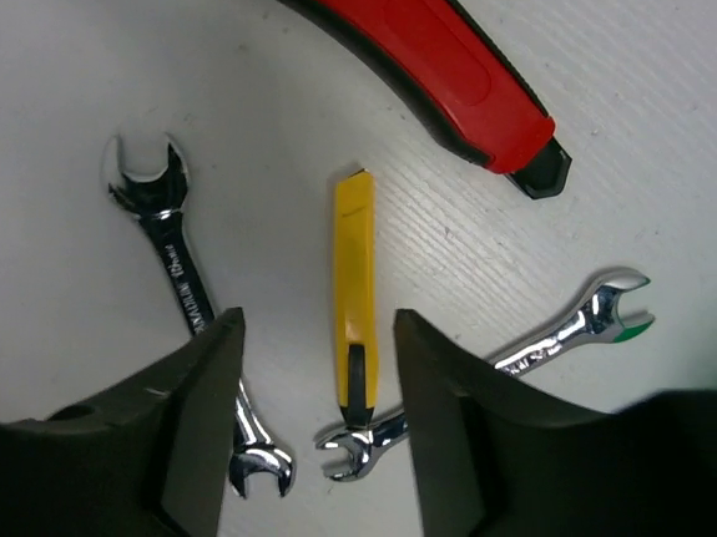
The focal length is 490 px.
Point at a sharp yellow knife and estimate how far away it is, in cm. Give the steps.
Location: (356, 346)
Edges: (336, 299), (373, 298)
Span in pixels = √((373 - 336)² + (299 - 298)²) = 37 px
Real span ≈ 1.4 cm
Depth = focal length · real span / span in pixels = 490 · 1.4 / 37 = 18.5 cm
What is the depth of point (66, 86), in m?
0.17
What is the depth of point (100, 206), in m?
0.18
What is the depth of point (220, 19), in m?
0.16
